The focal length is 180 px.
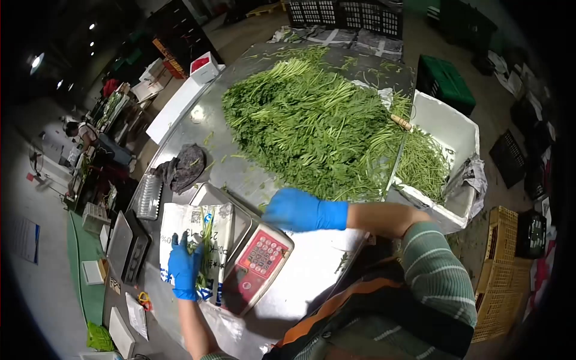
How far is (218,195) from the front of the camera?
528mm

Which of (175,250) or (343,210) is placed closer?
(343,210)

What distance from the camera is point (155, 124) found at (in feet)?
6.024

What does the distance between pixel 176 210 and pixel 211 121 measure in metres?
0.511

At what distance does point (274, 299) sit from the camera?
47.4 centimetres

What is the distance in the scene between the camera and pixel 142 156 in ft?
7.409

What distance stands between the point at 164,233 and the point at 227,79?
2.978 ft

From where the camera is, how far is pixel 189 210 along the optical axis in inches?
21.19

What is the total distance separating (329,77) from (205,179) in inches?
24.22

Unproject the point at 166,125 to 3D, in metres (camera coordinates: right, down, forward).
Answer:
(-1.256, -0.624, 1.639)

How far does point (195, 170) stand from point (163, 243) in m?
0.333

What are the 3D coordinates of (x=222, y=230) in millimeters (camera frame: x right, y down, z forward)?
(-164, 129, 476)

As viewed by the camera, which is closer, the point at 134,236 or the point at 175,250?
the point at 175,250

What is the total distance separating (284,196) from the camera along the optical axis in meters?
0.336

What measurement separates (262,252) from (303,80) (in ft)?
1.832

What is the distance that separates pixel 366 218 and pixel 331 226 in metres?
0.064

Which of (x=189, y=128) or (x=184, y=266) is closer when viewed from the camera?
(x=184, y=266)

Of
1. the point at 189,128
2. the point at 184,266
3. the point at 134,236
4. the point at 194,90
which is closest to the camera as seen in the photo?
the point at 184,266

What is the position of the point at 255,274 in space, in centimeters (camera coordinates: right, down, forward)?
(-7.7, 25.7, 47.2)

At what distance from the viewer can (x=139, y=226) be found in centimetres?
69.6

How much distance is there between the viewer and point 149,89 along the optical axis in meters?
3.162

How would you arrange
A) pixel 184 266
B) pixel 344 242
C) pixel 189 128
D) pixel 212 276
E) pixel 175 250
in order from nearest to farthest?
pixel 184 266, pixel 175 250, pixel 212 276, pixel 344 242, pixel 189 128

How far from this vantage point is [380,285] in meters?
0.201
